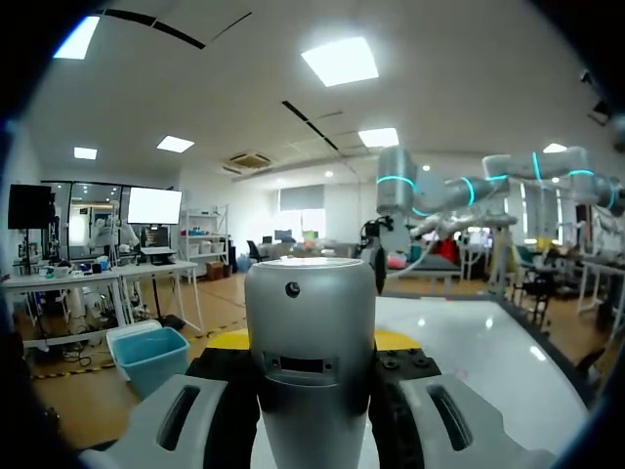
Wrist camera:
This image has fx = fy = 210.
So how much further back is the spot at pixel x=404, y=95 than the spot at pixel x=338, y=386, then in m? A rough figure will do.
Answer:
By about 1.8 m.
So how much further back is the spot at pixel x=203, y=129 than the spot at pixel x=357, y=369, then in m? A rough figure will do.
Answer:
By about 2.4 m.
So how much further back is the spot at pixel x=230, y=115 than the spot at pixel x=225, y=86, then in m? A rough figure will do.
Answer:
By about 0.6 m.
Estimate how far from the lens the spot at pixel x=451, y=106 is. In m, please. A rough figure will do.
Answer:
Roughly 1.8 m.
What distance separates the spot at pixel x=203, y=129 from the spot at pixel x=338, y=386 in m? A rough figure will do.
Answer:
That's roughly 3.5 m.
